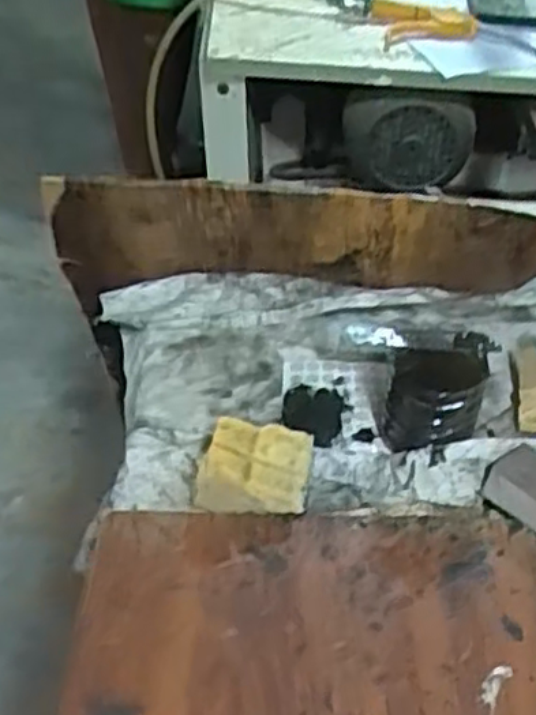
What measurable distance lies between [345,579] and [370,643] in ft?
0.149

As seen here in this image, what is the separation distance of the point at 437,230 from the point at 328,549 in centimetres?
27.7

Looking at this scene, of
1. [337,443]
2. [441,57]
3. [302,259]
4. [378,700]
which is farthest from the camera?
[441,57]

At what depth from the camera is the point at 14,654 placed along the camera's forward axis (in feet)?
4.820

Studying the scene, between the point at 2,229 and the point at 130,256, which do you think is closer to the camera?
the point at 130,256

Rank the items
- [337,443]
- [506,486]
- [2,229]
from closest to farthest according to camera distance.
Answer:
[506,486] < [337,443] < [2,229]

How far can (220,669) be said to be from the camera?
474mm

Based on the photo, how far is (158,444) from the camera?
0.611 m

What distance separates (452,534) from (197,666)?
176 millimetres

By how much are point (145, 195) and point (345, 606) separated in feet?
1.070

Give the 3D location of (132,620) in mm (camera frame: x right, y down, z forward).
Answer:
(-77, 151, 499)

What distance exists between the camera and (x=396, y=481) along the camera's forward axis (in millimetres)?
568

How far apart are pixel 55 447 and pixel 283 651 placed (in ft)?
4.580

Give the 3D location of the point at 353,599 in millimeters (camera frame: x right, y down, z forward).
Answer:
(50, 144, 504)

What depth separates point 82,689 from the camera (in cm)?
47.1

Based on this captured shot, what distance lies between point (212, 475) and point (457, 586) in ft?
0.539

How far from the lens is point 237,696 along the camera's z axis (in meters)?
0.463

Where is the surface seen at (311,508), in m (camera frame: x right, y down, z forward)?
(0.028, 0.098, 0.558)

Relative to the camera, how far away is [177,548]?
0.534 meters

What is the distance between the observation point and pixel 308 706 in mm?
455

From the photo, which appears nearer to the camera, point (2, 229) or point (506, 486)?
point (506, 486)

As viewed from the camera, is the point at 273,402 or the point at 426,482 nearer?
the point at 426,482

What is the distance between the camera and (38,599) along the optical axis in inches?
59.94
